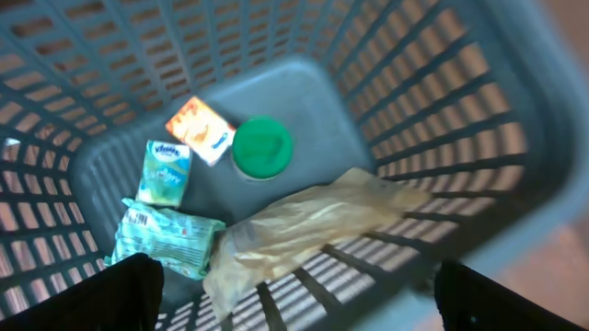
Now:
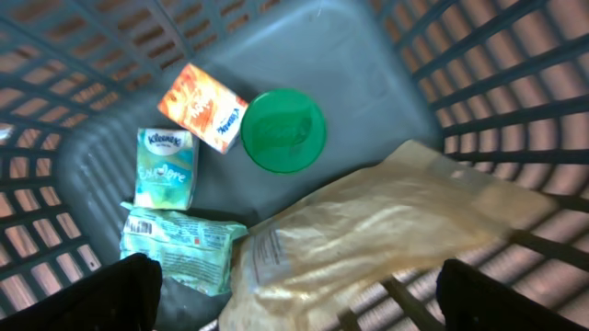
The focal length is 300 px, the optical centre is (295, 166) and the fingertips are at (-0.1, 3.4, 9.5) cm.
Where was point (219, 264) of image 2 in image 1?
[202, 249]
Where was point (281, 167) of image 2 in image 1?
[258, 171]
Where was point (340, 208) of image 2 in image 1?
[299, 206]
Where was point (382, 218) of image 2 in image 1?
[328, 210]
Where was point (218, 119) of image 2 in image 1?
[212, 138]
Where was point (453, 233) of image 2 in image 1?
[373, 216]
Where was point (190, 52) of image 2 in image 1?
[195, 89]
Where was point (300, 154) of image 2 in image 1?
[273, 162]
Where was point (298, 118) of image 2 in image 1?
[274, 138]
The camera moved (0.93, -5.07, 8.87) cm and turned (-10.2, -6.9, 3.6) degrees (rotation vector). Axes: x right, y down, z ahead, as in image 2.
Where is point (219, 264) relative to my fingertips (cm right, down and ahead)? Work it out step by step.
In image 1: (202, 249)
Lens distortion: small
Without the rotation = (202, 249) rotated by (10.2, 6.9, -3.6) degrees = (246, 196)
Disparity in y = 196 - 264 = -68 px
Pixels from centre = 196 - 166 = 30 px
Depth = (focal length * move down - pixels from centre * move ahead) / disparity = (300 * (-5.07) - 30 * 8.87) / (-68) = (-1521 - 266.1) / (-68) = -1787.1 / (-68) = 26.3 cm
Right of the camera = (x - centre x) * depth / focal length = (219 - 295) * 26.3 / 300 = -6.7 cm
Down from the camera = (y - centre y) * depth / focal length = (264 - 166) * 26.3 / 300 = 8.6 cm
From the fingertips = (right, down, depth) - fingertips = (-6.7, 8.6, 26.3) - (-0.1, 3.4, 9.5) = (-6.6, 5.2, 16.8) cm
Would closing now pinch that exact spot? no
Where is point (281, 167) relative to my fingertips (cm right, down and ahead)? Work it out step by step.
In image 1: (258, 171)
Lens distortion: small
Without the rotation = (258, 171) rotated by (10.2, 6.9, -3.6) degrees = (293, 119)
Disparity in y = 119 - 167 = -48 px
Pixels from centre = 119 - 166 = -47 px
Depth = (focal length * move down - pixels from centre * move ahead) / disparity = (300 * (-5.07) - (-47) * 8.87) / (-48) = (-1521 - (-416.89)) / (-48) = -1104.11 / (-48) = 23.0 cm
Right of the camera = (x - centre x) * depth / focal length = (281 - 295) * 23.0 / 300 = -1.1 cm
Down from the camera = (y - centre y) * depth / focal length = (167 - 166) * 23.0 / 300 = 0.1 cm
From the fingertips = (right, down, depth) - fingertips = (-1.1, 0.1, 23.0) - (-0.1, 3.4, 9.5) = (-1.0, -3.3, 13.5) cm
Would closing now pinch that exact spot? no
